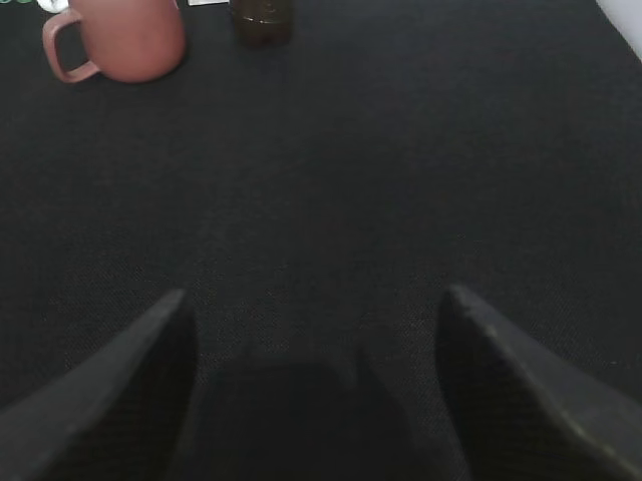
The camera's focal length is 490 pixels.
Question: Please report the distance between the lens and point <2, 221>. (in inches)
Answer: 12.7 inches

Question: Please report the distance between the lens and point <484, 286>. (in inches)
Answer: 11.3 inches

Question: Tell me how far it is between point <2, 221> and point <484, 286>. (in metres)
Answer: 0.306 metres

